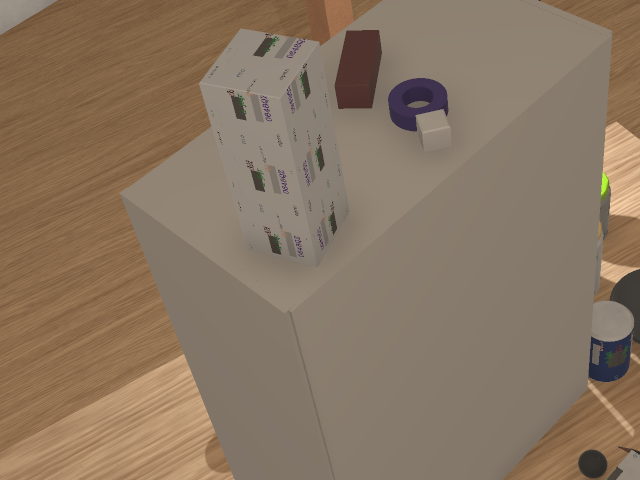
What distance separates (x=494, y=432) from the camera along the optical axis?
1.404 m

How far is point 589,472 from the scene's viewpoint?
1471 mm

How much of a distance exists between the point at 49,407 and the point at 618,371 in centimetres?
161.2

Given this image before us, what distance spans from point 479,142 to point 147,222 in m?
0.333

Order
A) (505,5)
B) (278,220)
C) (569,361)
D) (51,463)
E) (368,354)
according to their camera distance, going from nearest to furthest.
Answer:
(278,220) → (368,354) → (505,5) → (569,361) → (51,463)

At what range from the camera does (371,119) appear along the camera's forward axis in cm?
107.9

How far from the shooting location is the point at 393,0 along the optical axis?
120.9 centimetres

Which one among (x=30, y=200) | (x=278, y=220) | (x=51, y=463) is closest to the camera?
(x=278, y=220)

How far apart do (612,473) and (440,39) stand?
0.670 metres

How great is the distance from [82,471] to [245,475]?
0.341 m

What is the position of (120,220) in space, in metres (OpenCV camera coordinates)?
(-0.582, -0.057, 3.124)

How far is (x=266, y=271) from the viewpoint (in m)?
0.963

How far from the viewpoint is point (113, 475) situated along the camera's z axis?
1.610 m

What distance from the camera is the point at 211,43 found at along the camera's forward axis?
363.9cm

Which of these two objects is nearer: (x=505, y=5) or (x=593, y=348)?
(x=505, y=5)

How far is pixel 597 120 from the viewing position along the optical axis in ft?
3.887

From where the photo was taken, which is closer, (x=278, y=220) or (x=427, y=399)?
(x=278, y=220)

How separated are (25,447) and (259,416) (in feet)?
2.081

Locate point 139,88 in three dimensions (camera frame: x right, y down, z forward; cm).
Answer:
(-59.5, -50.0, 353.0)

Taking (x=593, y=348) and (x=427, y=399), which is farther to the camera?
(x=593, y=348)

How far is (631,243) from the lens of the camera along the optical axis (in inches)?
69.52

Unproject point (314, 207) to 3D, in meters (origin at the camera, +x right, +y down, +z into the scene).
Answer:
(-0.005, -0.028, 0.919)

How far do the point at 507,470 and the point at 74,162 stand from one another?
2.164m
